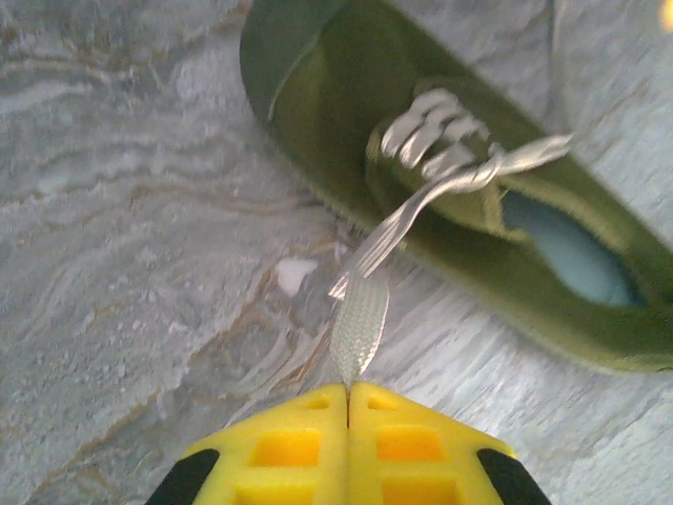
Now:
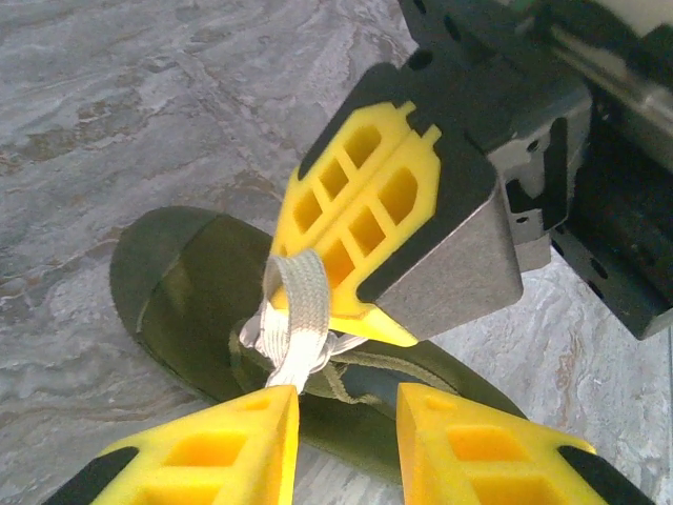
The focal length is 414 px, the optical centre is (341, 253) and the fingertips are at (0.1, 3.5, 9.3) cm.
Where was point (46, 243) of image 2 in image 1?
[170, 12]
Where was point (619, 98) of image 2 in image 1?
out of view
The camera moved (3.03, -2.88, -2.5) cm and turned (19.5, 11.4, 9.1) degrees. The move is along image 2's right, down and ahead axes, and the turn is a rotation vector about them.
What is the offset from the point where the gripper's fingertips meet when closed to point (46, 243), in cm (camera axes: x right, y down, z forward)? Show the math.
Match in image 1: (170, 12)
Lens distortion: small
Without the rotation = (170, 12) rotated by (-19.5, -11.4, -9.1) degrees = (66, 193)
Parallax in y = 193 - 243 = -50 px
Pixels from centre = 193 - 253 = -60 px
Depth = (focal length × move down - pixels from centre × move ahead) / parallax = (414 × (-2.88) - (-60) × (-2.5)) / (-50) = (-1192.32 - 150) / (-50) = -1342.32 / (-50) = 26.8 cm
Right of the camera ≈ -19.4 cm
Down from the camera ≈ -0.6 cm
From the fingertips = (right, down, depth) - fingertips = (-19.4, -0.6, 26.8) - (0.1, 3.5, 9.3) = (-19.5, -4.1, 17.5) cm
Would closing now pinch that exact spot? no
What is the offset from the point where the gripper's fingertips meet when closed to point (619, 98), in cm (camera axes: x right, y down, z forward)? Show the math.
Match in image 1: out of view, so can't triangulate
Depth by eye ≈ 7.4 cm
Right of the camera = (x - centre x) × depth / focal length = (619 - 341) × 7.4 / 414 = 5.0 cm
Down from the camera = (y - centre y) × depth / focal length = (98 - 253) × 7.4 / 414 = -2.8 cm
From the fingertips = (right, down, depth) - fingertips = (5.0, -2.8, 7.4) - (0.1, 3.5, 9.3) = (4.9, -6.3, -1.9) cm
Would closing now pinch that exact spot? no
